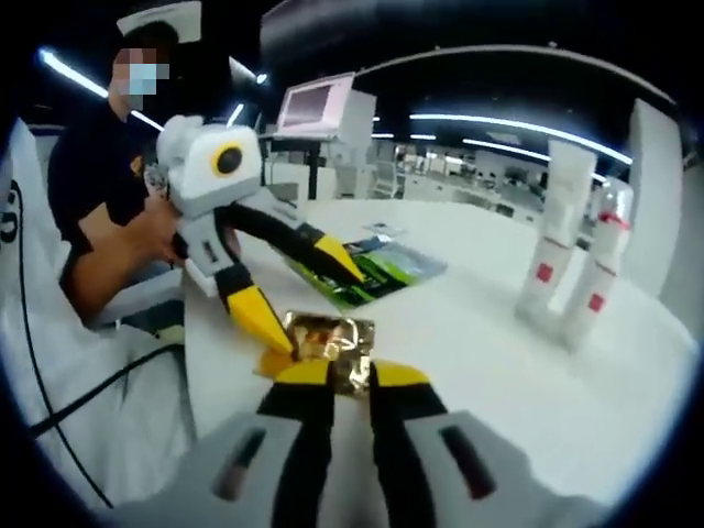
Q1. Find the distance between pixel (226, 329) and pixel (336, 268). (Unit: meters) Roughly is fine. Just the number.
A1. 0.10

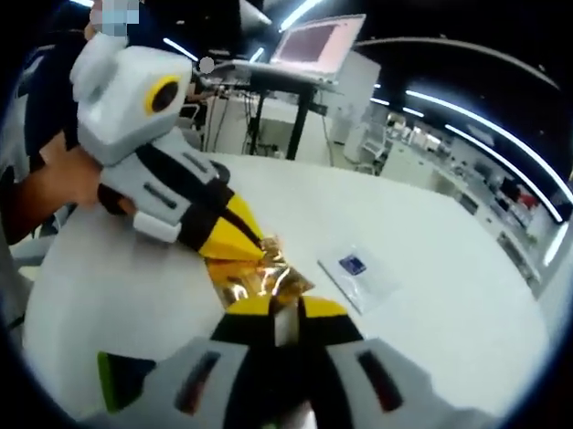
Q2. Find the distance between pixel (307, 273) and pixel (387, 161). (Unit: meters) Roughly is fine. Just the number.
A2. 2.89

